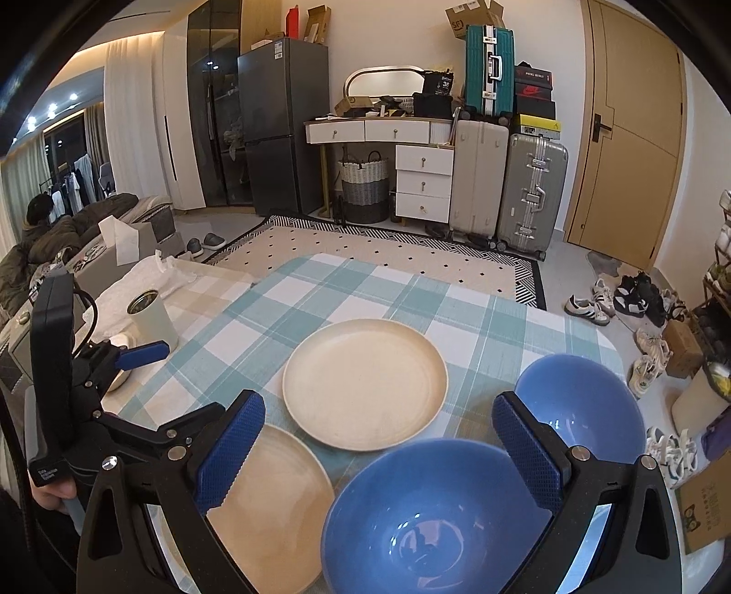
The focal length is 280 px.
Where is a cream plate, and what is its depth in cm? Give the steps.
Pixel: (361, 384)
Opposite edges: (283, 385), (447, 385)
Size in the image = 447 − 283 = 164 px
True size ≈ 22.0 cm
Depth = focal length × true size ÷ size in the image = 280 × 22.0 ÷ 164 = 37.6 cm
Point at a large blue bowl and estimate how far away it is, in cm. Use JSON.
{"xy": [442, 516], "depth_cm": 22.0}
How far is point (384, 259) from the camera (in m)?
1.724
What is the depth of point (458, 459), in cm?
21.5
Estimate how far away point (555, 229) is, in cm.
210.7
